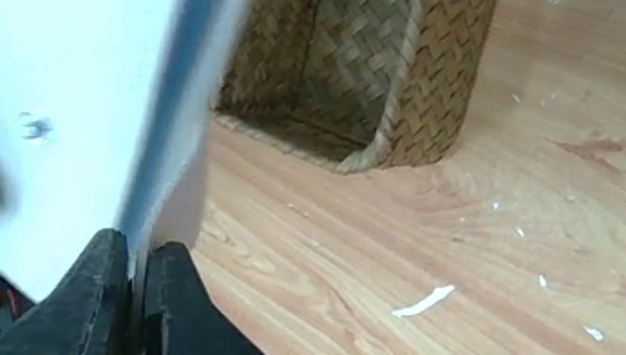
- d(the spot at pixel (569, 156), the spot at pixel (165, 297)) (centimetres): 24.8
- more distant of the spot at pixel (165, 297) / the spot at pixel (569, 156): spot at pixel (569, 156)
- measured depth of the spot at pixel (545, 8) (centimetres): 32.2
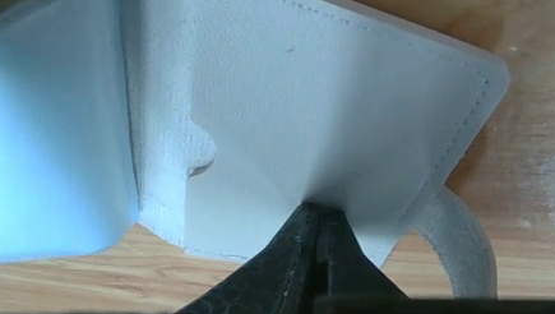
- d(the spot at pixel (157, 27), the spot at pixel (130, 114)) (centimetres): 3.0
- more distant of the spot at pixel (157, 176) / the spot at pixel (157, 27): spot at pixel (157, 176)
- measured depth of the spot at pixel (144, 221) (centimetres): 17.3
